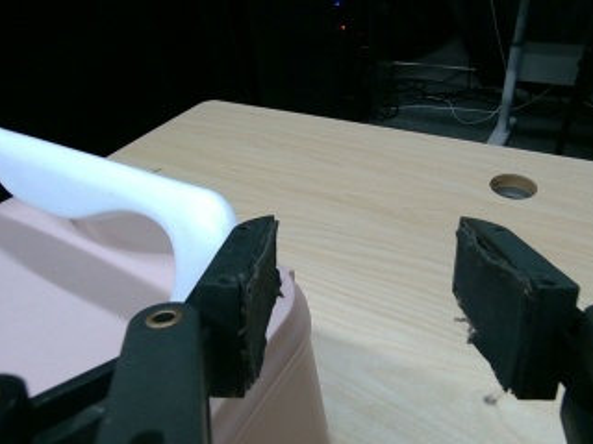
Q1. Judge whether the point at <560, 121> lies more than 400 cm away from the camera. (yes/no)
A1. No.

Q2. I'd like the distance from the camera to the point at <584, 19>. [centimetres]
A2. About 154.1 cm from the camera.

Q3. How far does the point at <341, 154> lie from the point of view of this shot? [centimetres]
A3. The point at <341, 154> sits about 53.4 cm away.

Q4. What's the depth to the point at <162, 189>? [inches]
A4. Roughly 5.6 in from the viewpoint.

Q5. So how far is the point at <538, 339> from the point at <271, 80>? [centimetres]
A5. About 175.4 cm.

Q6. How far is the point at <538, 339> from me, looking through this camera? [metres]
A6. The camera is 0.067 m from the point at <538, 339>.

